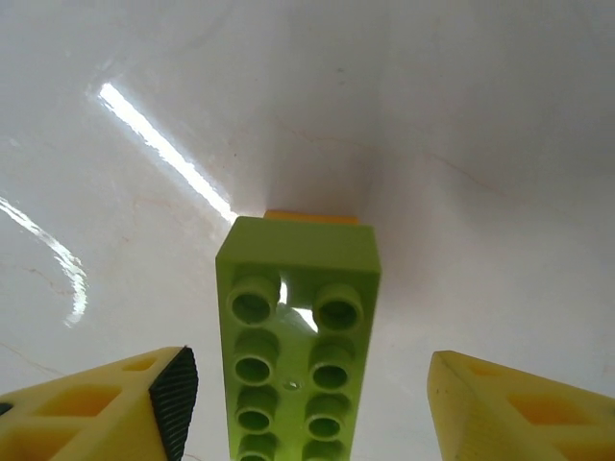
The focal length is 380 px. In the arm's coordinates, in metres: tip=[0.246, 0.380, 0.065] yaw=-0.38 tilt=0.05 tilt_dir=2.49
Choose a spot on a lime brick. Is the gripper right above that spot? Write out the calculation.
Lime brick: pixel (298, 336)
Spot straight below the gripper: (311, 365)
Error right in the image ≈ -0.003 m
Error up in the image ≈ 0.017 m
Image right, in the arm's axes = (cos(yaw), sin(yaw)) = (cos(-0.38), sin(-0.38)) = (0.929, -0.371)
Image up, in the arm's axes = (-sin(yaw), cos(yaw)) = (0.371, 0.929)
Move = error right · image right + error up · image up = -0.003 · (0.929, -0.371) + 0.017 · (0.371, 0.929) = (0.004, 0.017) m
New position = tip + move = (0.246, 0.380) + (0.004, 0.017) = (0.250, 0.397) m
Distance to move = √(0.004² + 0.017²) = 0.017 m
Lined up (within 0.02 m)? 0.017 < 0.02, so yes
